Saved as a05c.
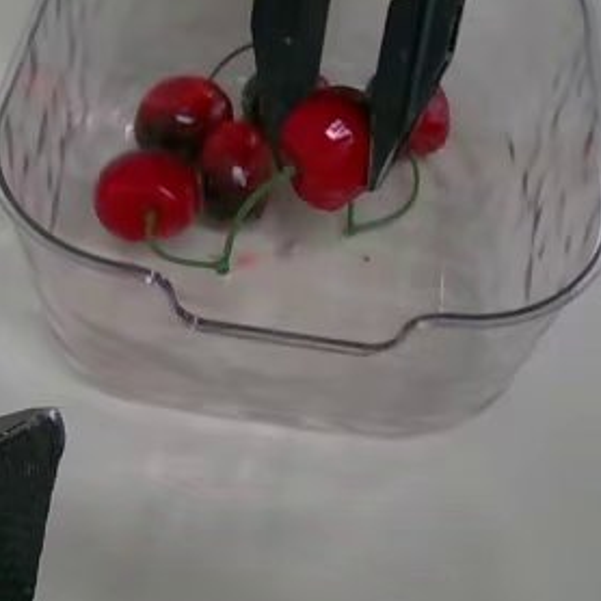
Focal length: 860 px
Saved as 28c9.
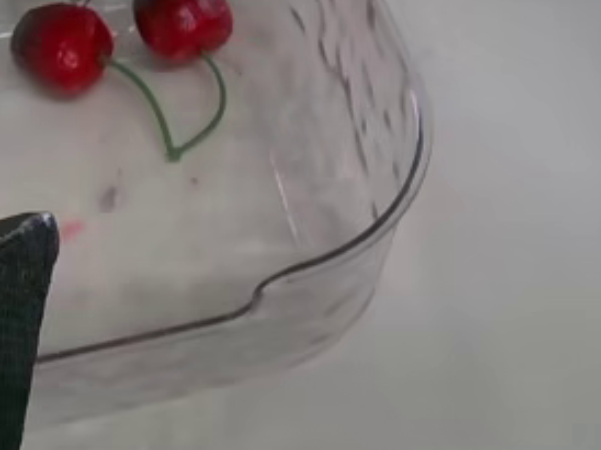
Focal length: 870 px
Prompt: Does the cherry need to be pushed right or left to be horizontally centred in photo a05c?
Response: Right.

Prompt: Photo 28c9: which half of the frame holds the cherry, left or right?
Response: Left.

